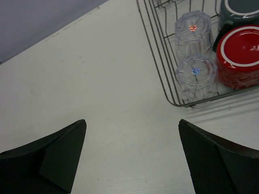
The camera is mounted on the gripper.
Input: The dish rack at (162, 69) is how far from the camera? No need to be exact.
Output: 42 cm
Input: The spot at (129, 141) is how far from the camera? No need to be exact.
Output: 41 cm
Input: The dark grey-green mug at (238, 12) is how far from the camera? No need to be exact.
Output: 26 cm
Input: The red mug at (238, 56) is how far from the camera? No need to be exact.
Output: 25 cm
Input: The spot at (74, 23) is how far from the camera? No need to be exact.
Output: 62 cm
